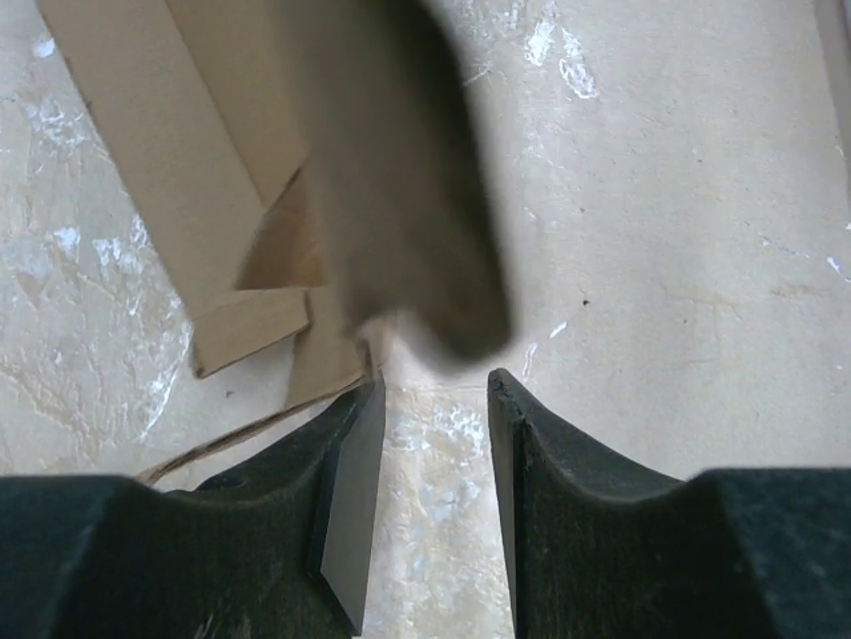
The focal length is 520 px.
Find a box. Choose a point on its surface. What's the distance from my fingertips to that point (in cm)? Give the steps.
Where the fingertips would meet: at (430, 382), depth ≈ 15.0 cm
Box: at (181, 79), depth ≈ 20.9 cm
Ahead = object depth − fingertip depth = 20.9 − 15.0 = 5.9 cm
Right of the fingertips ≈ -10.1 cm
Down from the fingertips ≈ -11.6 cm
Distance = √(ahead² + right² + down²) = √(5.9² + (-10.1)² + (-11.6)²) = 16.5 cm
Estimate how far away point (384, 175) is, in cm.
21.4
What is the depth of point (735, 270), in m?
0.238
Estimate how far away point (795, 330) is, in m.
0.240
